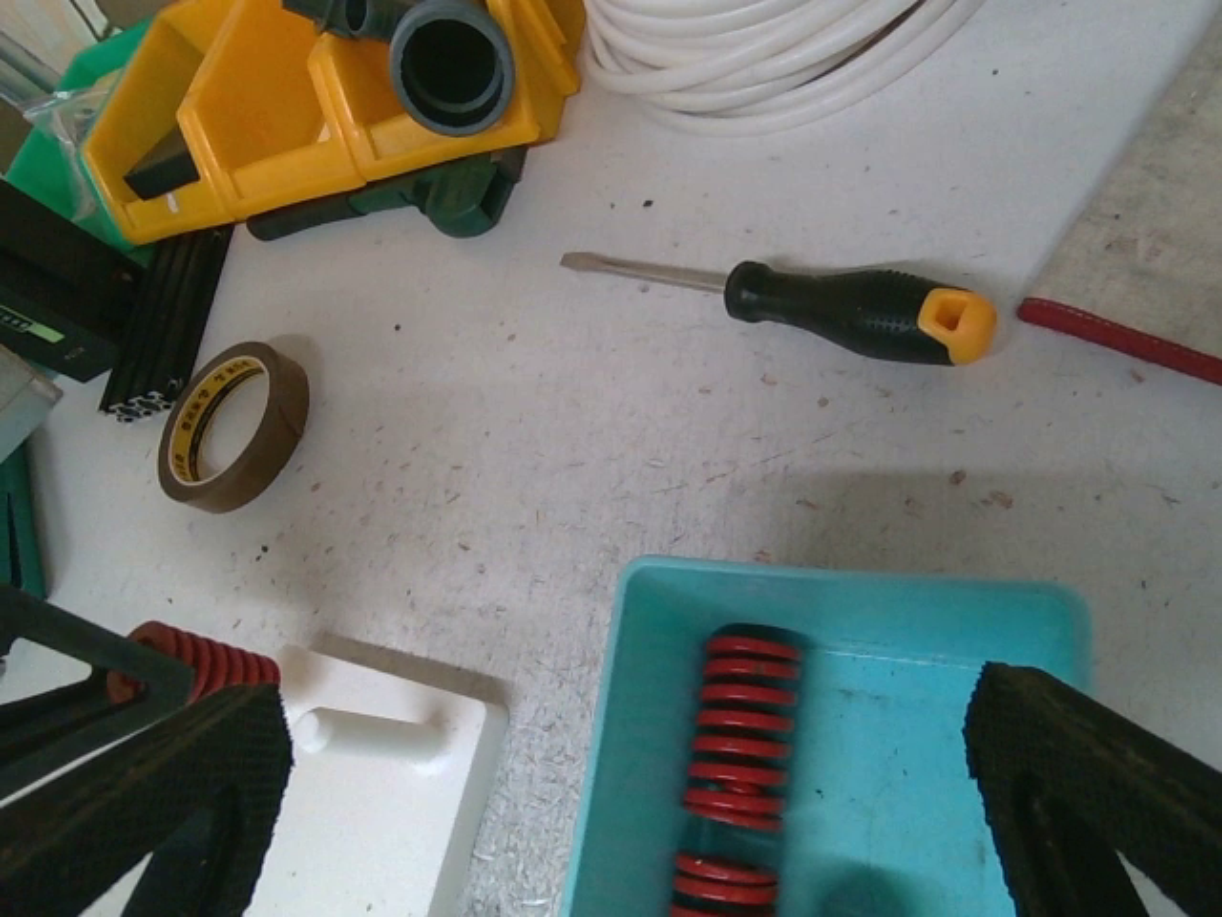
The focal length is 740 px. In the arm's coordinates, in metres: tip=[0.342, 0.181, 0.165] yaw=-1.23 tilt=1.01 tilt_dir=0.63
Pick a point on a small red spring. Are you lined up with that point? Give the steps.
Small red spring: at (715, 887)
Spot straight below the gripper: (839, 786)
Gap right in the image ≈ -0.031 m
Gap up in the image ≈ -0.026 m
Image right, in the arm's axes = (cos(yaw), sin(yaw)) = (cos(-1.23), sin(-1.23)) = (0.334, -0.942)
Image up, in the arm's axes = (-sin(yaw), cos(yaw)) = (0.942, 0.334)
Move = gap right × image right + gap up × image up = -0.031 × (0.334, -0.942) + (-0.026) × (0.942, 0.334) = (-0.035, 0.021) m
Target = tip + move = (0.342, 0.181) + (-0.035, 0.021) = (0.307, 0.202) m
Distance to move = √((-0.035)² + 0.021²) = 0.041 m
Lined up (within 0.02 m)? 0.041 ≥ 0.02, so no
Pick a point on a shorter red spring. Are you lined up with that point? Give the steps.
Shorter red spring: at (739, 749)
Spot straight below the gripper: (839, 786)
Gap right in the image ≈ -0.021 m
Gap up in the image ≈ 0.009 m
Image right, in the arm's axes = (cos(yaw), sin(yaw)) = (cos(-1.23), sin(-1.23)) = (0.334, -0.942)
Image up, in the arm's axes = (-sin(yaw), cos(yaw)) = (0.942, 0.334)
Move = gap right × image right + gap up × image up = -0.021 × (0.334, -0.942) + 0.009 × (0.942, 0.334) = (0.001, 0.023) m
Target = tip + move = (0.342, 0.181) + (0.001, 0.023) = (0.343, 0.204) m
Distance to move = √(0.001² + 0.023²) = 0.023 m
Lined up (within 0.02 m)? 0.023 ≥ 0.02, so no
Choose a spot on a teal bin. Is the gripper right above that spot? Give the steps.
Teal bin: at (884, 839)
Spot straight below the gripper: (839, 786)
Gap right in the image ≈ 0.011 m
Gap up in the image ≈ -0.014 m
Image right, in the arm's axes = (cos(yaw), sin(yaw)) = (cos(-1.23), sin(-1.23)) = (0.334, -0.942)
Image up, in the arm's axes = (-sin(yaw), cos(yaw)) = (0.942, 0.334)
Move = gap right × image right + gap up × image up = 0.011 × (0.334, -0.942) + (-0.014) × (0.942, 0.334) = (-0.010, -0.015) m
Target = tip + move = (0.342, 0.181) + (-0.010, -0.015) = (0.332, 0.166) m
Distance to move = √((-0.010)² + (-0.015)²) = 0.018 m
Lined up (within 0.02 m)? 0.018 < 0.02, so yes
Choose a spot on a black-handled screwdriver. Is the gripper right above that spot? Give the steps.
Black-handled screwdriver: at (898, 316)
Spot straight below the gripper: (839, 786)
Gap right in the image ≈ 0.044 m
Gap up in the image ≈ 0.138 m
Image right, in the arm's axes = (cos(yaw), sin(yaw)) = (cos(-1.23), sin(-1.23)) = (0.334, -0.942)
Image up, in the arm's axes = (-sin(yaw), cos(yaw)) = (0.942, 0.334)
Move = gap right × image right + gap up × image up = 0.044 × (0.334, -0.942) + 0.138 × (0.942, 0.334) = (0.145, 0.005) m
Target = tip + move = (0.342, 0.181) + (0.145, 0.005) = (0.487, 0.186) m
Distance to move = √(0.145² + 0.005²) = 0.145 m
Lined up (within 0.02 m)? 0.145 ≥ 0.02, so no
